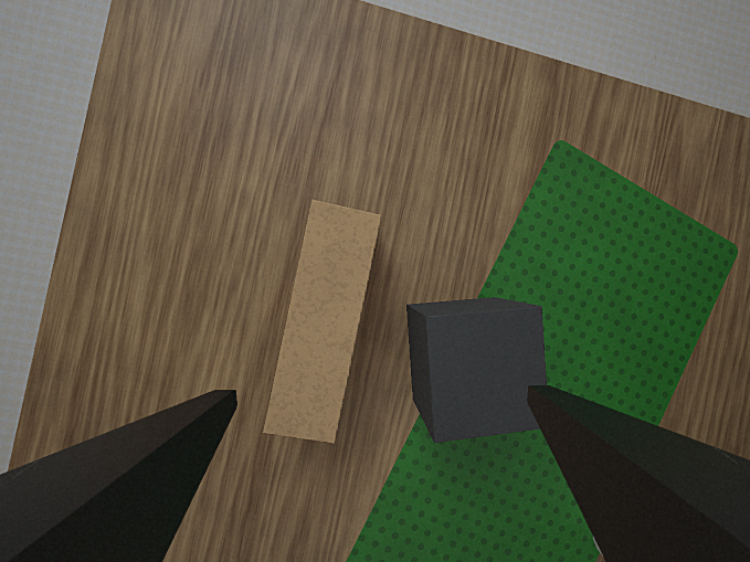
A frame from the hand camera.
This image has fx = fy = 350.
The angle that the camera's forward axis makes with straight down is 5°.
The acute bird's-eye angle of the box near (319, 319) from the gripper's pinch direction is 78°.
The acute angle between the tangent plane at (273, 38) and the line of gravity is 90°.
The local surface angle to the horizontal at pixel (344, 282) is 0°.
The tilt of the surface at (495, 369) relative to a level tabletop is 0°.
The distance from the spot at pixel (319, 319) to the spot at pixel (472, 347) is 11.9 centimeters.
